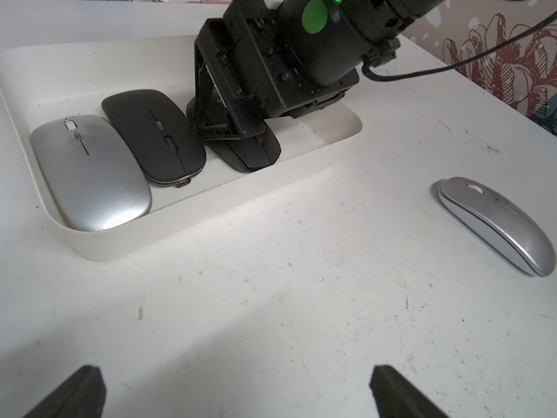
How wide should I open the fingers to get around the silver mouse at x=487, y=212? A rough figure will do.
46 mm

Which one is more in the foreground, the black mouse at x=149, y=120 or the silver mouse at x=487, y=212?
the black mouse

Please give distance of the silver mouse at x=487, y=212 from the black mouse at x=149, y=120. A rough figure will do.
318 mm

